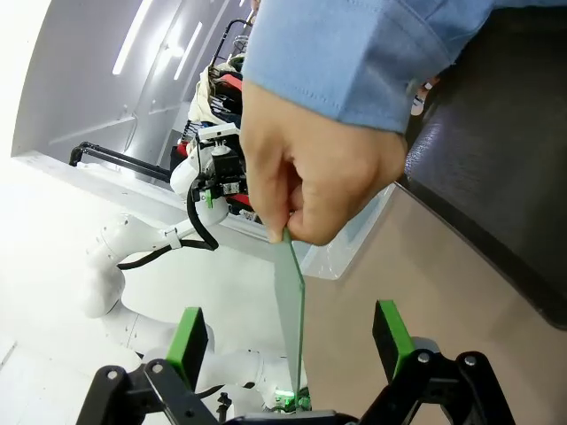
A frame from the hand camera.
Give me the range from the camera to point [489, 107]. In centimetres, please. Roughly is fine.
Close to 32 centimetres.
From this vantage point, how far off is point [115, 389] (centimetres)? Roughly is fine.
Looks like 9 centimetres.
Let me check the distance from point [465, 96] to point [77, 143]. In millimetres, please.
~3103 millimetres
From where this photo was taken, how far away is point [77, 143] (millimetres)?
Estimated at 2505 millimetres.
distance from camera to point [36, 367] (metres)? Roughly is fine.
Maybe 2.14 metres.
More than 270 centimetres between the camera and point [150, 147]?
yes
